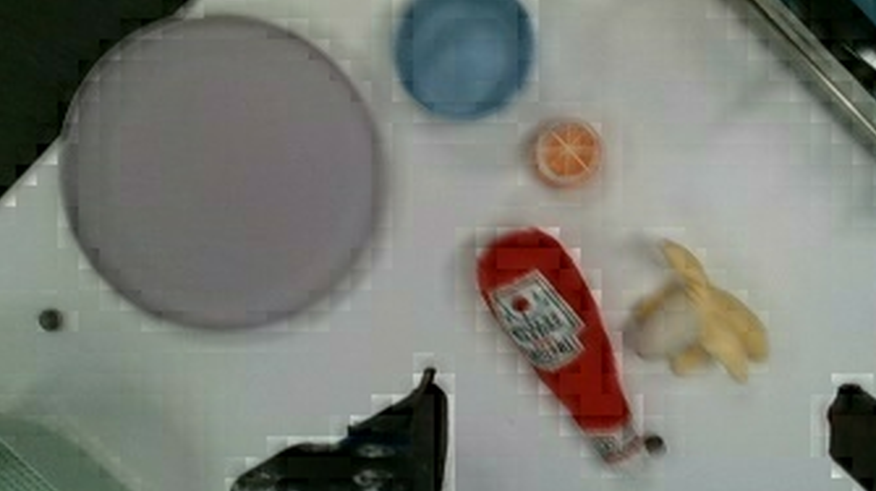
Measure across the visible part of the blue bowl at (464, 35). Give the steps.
Real size: about 10.3 cm
Edge pixels: (396, 48), (532, 48)
Size in pixels = 532 - 396 = 136 px
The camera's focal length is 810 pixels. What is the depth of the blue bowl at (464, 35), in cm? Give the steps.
Depth = focal length * real size / size in pixels = 810 * 10.3 / 136 = 61.3 cm
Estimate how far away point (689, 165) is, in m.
0.635
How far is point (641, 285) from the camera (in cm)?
63.5
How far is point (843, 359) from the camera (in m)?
0.638
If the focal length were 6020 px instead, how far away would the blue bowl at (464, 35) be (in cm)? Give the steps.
Depth = focal length * real size / size in pixels = 6020 * 10.3 / 136 = 455.9 cm
